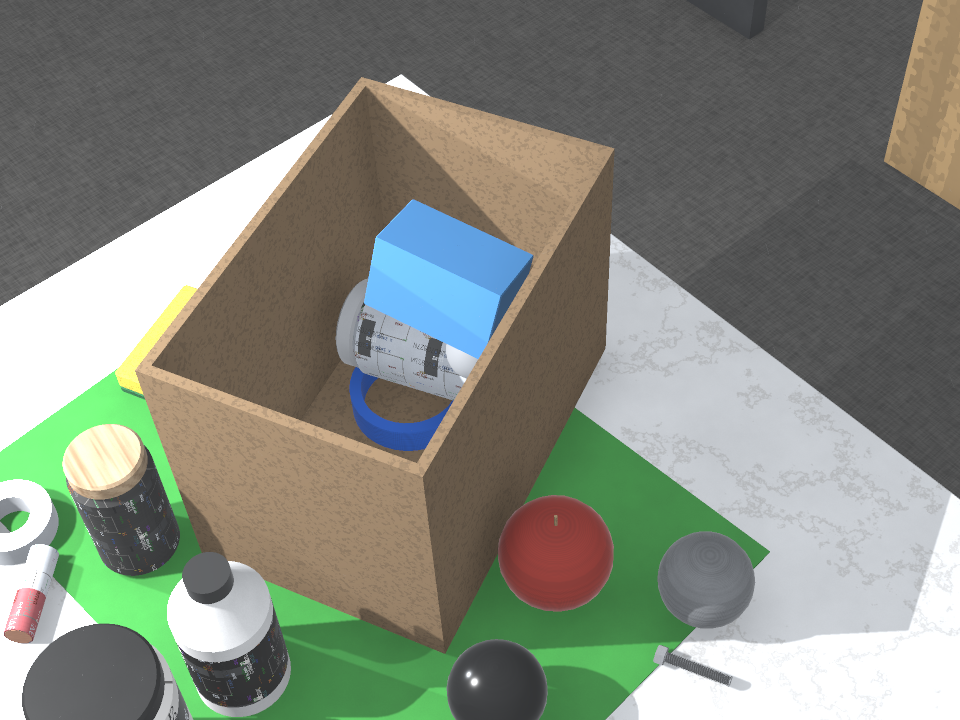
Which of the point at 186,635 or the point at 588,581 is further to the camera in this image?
the point at 588,581

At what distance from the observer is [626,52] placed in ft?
7.821

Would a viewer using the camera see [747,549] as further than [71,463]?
Yes

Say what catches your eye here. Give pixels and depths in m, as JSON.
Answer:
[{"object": "bottle", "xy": [229, 635], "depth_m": 0.900}, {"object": "battery", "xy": [31, 594], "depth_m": 1.019}]

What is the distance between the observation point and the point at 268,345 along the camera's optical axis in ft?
3.385

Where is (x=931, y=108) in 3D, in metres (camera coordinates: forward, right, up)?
(2.055, 0.650, 0.362)

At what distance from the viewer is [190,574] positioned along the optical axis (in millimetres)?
889

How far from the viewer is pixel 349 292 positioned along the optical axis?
3.732ft

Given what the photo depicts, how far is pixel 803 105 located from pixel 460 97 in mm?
552

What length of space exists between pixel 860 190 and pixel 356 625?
139.6 cm

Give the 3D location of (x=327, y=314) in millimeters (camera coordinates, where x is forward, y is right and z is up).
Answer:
(1111, -119, 35)

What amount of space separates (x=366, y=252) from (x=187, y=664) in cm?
36.7

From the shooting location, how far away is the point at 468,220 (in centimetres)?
110.8

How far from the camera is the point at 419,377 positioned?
106.2cm

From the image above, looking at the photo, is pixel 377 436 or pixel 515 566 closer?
pixel 515 566

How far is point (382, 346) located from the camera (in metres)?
1.065

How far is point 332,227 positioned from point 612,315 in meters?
0.258

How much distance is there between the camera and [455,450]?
2.855 ft
